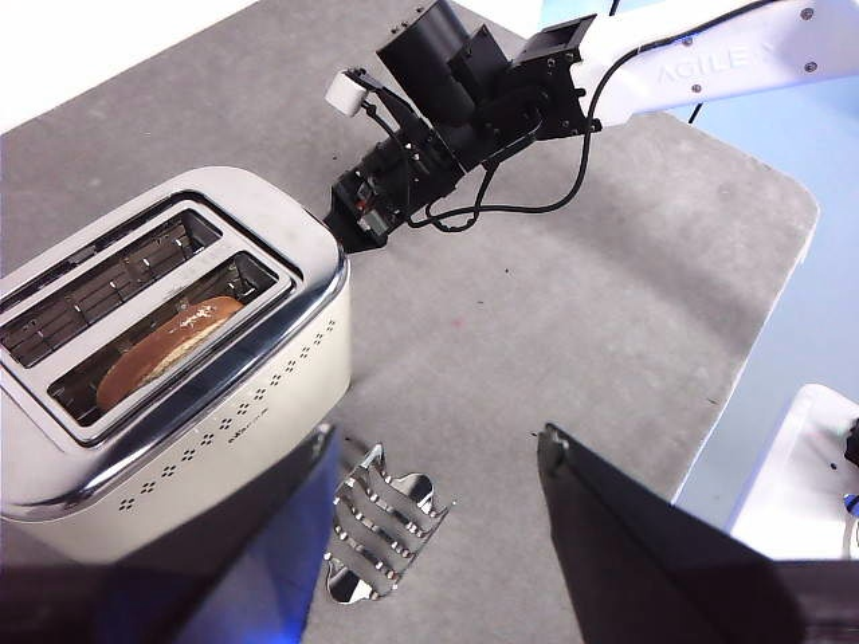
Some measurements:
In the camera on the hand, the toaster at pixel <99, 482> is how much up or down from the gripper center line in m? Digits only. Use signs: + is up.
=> -0.119
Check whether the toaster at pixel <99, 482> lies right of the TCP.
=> no
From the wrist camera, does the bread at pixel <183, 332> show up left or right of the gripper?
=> left
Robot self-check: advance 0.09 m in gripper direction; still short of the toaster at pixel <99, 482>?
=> yes
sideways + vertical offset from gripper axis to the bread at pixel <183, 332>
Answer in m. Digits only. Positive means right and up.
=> -0.156, -0.064
